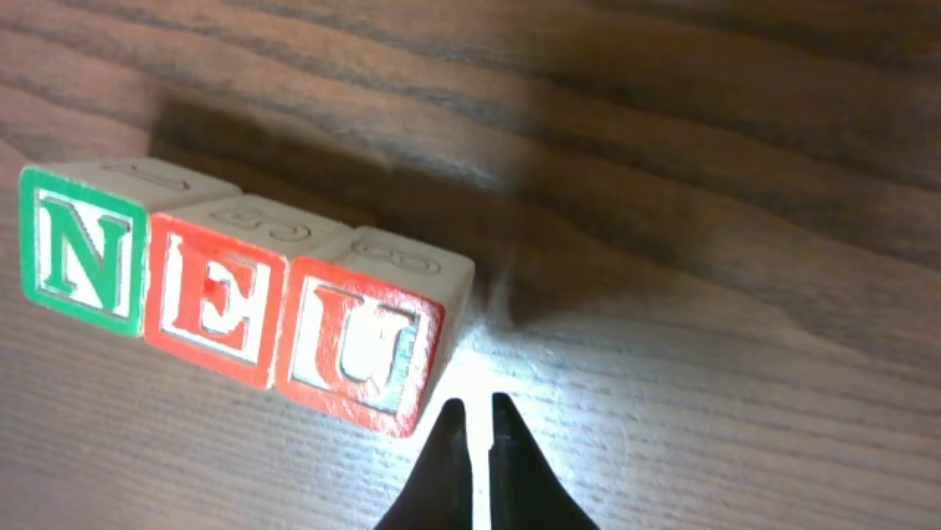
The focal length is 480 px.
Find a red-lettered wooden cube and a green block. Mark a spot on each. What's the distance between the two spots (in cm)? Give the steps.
Red-lettered wooden cube: at (227, 242), depth ~ 8.8 cm
Green block: at (83, 225), depth ~ 9.4 cm
Gap across the image ~ 3.2 cm
Depth gap = 9.4 - 8.8 = 0.6 cm
Total distance = sqrt(gap across the image**2 + depth gap**2) = sqrt(3.2**2 + 0.6**2) = 3.3 cm
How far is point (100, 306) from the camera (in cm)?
9.8
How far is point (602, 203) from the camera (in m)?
0.103
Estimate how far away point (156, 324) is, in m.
0.096
